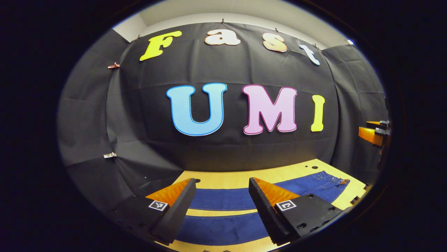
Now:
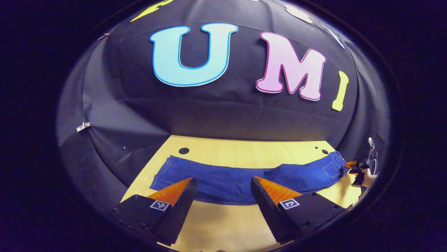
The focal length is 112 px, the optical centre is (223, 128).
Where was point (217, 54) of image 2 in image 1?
[215, 111]
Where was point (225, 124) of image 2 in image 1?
[226, 159]
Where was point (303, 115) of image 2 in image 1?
[285, 144]
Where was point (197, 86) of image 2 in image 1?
[204, 135]
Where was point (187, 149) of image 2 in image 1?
[198, 180]
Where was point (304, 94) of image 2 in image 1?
[281, 129]
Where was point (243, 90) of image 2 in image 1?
[235, 135]
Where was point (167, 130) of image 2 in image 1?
[181, 167]
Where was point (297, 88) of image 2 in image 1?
[274, 125]
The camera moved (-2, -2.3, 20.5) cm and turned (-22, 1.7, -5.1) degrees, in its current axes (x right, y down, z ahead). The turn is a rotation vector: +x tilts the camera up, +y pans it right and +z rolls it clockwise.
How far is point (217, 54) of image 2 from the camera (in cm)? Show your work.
Match in image 1: (215, 111)
Lens distortion: too large to triangulate
Depth ≈ 29.9 cm
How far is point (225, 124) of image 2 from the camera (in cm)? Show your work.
Match in image 1: (226, 159)
Lens distortion: too large to triangulate
Depth ≈ 52.3 cm
